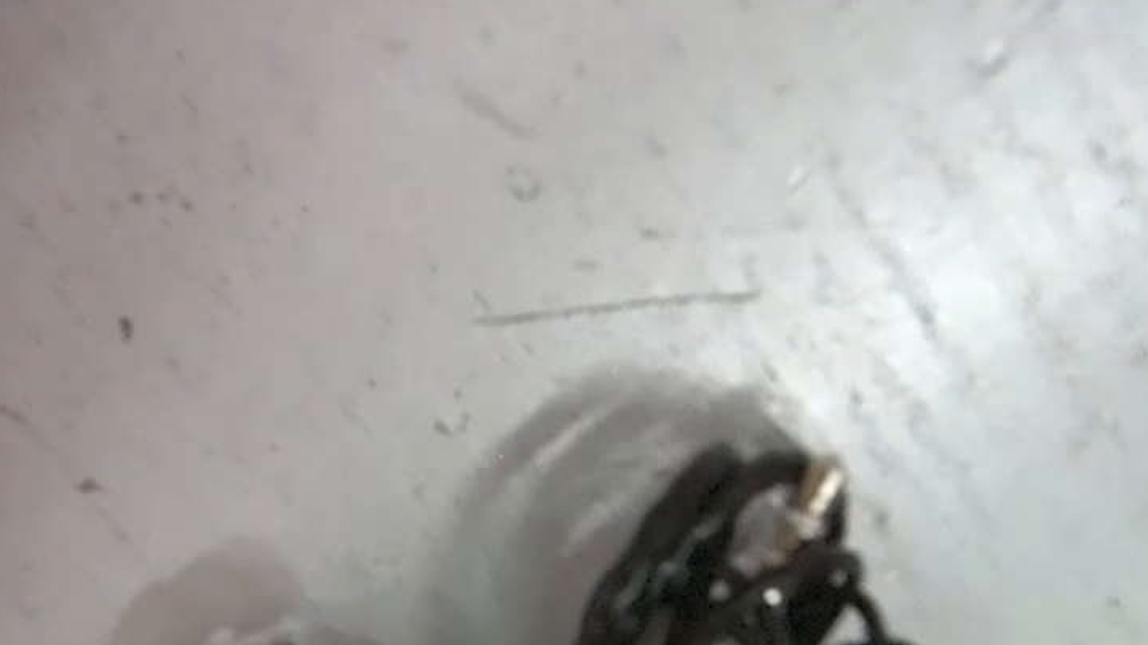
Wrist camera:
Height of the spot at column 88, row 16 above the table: 0 mm
